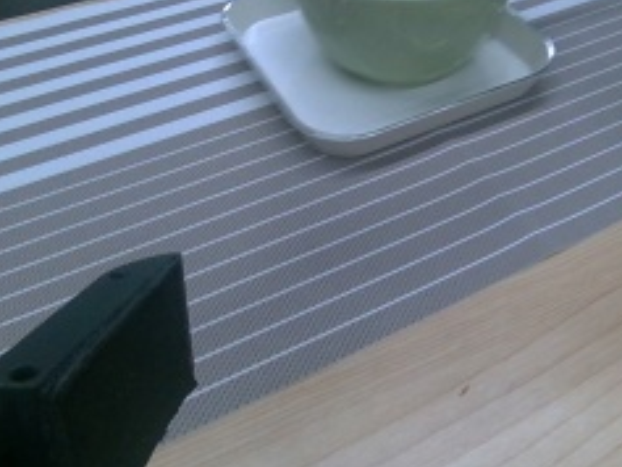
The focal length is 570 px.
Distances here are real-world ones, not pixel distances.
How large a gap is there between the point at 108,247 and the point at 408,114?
15.7cm

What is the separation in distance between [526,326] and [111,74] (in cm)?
26.1

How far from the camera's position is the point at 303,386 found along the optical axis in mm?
207

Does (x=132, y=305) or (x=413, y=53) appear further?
(x=413, y=53)

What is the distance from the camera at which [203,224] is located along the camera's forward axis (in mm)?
260

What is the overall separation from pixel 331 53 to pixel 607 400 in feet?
0.682

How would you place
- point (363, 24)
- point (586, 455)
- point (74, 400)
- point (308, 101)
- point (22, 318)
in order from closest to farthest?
point (74, 400) → point (586, 455) → point (22, 318) → point (363, 24) → point (308, 101)

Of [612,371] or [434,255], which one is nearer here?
[612,371]

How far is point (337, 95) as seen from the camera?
0.306 m

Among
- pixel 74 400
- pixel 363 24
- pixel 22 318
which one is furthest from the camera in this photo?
pixel 363 24

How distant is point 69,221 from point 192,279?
68 millimetres

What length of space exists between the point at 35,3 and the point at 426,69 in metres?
1.557

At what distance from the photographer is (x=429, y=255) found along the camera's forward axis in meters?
0.238

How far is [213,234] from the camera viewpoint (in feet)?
0.839

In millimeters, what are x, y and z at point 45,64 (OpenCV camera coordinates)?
(-150, -97, 347)

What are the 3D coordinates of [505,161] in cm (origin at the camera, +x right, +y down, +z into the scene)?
(9.5, -3.5, 26.9)

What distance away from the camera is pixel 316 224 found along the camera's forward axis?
254mm

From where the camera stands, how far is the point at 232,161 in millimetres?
283

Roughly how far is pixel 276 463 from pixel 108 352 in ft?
0.443

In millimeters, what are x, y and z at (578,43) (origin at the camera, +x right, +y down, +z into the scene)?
(161, -114, 327)

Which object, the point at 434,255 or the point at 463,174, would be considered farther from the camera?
the point at 463,174

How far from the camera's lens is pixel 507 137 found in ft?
0.917

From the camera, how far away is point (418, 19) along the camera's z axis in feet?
0.823
